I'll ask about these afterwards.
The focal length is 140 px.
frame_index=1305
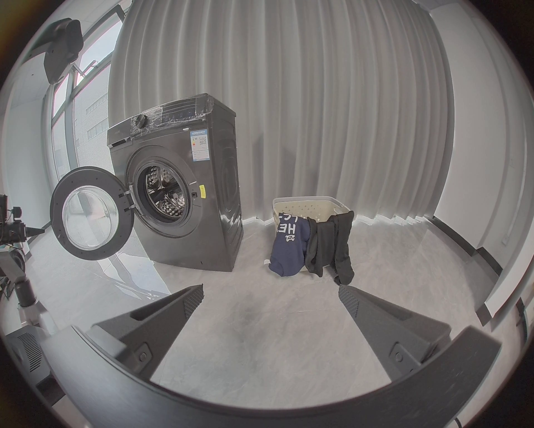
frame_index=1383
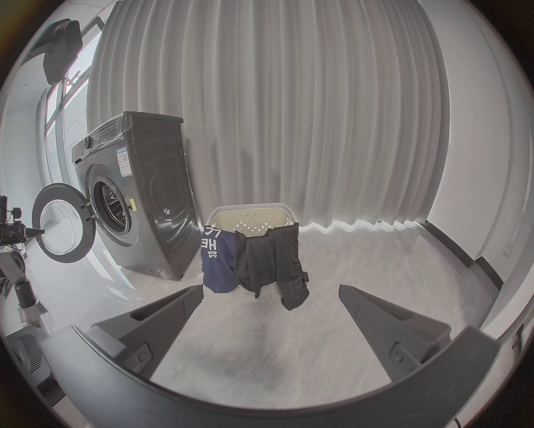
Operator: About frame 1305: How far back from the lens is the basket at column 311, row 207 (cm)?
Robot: 86.1 cm
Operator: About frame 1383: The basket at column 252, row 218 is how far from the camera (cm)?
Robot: 78.3 cm
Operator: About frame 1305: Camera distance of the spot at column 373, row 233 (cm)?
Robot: 106.5 cm
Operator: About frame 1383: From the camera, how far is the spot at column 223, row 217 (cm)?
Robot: 74.6 cm
